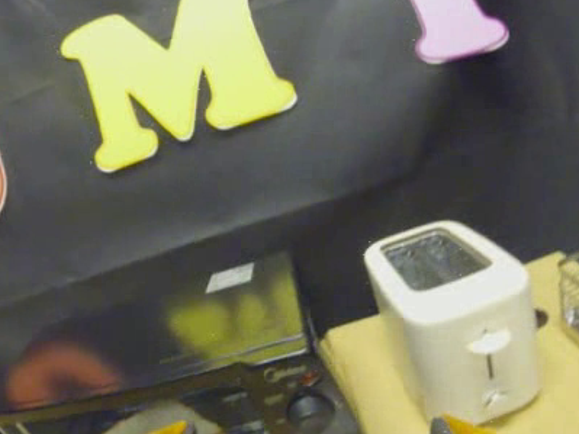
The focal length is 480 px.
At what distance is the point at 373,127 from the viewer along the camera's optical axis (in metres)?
0.70

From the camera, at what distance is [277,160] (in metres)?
0.71

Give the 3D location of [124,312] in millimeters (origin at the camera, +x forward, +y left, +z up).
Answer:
(470, 179, -115)

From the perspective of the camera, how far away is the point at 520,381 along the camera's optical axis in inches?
14.07

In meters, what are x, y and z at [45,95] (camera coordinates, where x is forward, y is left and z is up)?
(0.692, 0.413, 0.241)

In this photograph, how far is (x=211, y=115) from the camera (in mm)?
711

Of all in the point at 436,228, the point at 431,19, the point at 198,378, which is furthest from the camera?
the point at 431,19

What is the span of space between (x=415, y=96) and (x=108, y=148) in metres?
0.50

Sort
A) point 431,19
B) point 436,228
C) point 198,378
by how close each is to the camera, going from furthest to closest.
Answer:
point 431,19
point 436,228
point 198,378

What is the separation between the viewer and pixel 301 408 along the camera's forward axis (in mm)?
302

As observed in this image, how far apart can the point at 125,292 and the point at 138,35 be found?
1.600 feet

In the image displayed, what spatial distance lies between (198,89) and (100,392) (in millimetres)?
552

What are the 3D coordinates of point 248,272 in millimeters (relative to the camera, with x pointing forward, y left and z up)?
(473, 42, -64)

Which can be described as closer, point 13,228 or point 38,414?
point 38,414

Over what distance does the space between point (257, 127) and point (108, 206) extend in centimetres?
28.2

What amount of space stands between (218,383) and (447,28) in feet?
2.22

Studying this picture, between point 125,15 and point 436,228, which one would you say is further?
point 125,15

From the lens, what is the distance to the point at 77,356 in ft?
1.27

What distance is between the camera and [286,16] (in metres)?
0.68

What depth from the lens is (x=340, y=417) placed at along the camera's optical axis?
306mm

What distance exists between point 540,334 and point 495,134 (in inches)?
15.28

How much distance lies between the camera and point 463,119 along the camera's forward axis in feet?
2.30

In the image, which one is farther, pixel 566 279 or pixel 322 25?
pixel 322 25
